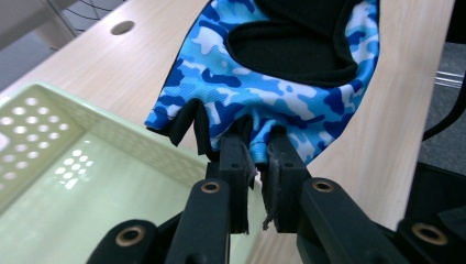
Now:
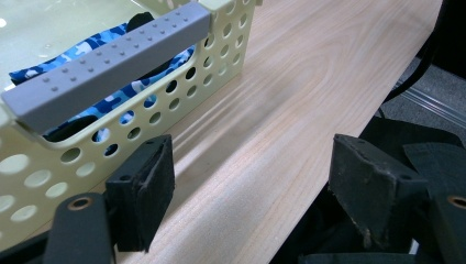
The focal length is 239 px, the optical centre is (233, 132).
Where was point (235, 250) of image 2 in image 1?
out of view
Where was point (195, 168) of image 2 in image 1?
out of view
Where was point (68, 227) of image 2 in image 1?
on the gripper
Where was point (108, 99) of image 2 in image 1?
out of view
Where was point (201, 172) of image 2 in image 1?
out of view
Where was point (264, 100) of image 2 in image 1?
[285, 253]
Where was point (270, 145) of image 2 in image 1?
out of view
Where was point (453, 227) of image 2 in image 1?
on the gripper
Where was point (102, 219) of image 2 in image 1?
on the gripper
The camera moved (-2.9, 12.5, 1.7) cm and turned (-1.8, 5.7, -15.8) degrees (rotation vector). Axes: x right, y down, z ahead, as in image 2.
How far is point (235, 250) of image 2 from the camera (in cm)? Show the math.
In image 1: out of view, so can't triangulate
Depth ≈ 12.6 cm
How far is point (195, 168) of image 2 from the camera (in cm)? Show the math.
In image 1: out of view, so can't triangulate
Depth ≈ 15.0 cm
